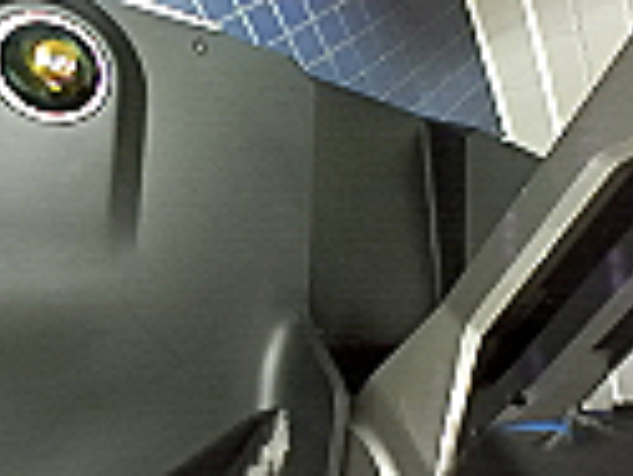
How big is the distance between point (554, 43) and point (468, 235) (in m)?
0.59

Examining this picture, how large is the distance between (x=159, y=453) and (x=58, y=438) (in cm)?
5.5

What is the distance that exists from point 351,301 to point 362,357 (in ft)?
0.16

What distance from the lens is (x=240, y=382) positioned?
0.969ft

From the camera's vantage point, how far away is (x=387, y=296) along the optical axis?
42.3cm

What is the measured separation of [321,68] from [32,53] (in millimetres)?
514

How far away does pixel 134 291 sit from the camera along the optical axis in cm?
26.2

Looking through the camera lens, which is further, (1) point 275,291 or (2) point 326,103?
(2) point 326,103

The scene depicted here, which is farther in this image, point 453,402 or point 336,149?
point 336,149

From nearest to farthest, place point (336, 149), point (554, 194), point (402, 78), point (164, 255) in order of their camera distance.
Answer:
1. point (554, 194)
2. point (164, 255)
3. point (336, 149)
4. point (402, 78)

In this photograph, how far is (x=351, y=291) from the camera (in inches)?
15.58

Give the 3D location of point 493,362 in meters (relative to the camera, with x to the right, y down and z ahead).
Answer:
(0.108, 0.076, 0.269)

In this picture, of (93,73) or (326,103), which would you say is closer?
(93,73)

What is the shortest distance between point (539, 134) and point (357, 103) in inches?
26.36

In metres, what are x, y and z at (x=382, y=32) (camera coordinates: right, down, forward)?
(0.110, -0.341, 0.758)

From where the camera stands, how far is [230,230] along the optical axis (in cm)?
30.2

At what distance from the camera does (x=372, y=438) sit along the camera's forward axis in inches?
11.12

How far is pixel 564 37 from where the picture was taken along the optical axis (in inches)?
31.80

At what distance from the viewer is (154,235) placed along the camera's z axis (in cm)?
27.2

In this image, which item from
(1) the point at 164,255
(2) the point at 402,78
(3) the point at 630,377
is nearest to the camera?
(1) the point at 164,255

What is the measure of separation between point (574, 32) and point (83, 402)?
3.019ft

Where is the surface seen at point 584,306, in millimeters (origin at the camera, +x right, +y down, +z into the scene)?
(134, 34, 219)

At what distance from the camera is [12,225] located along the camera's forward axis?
0.23 metres
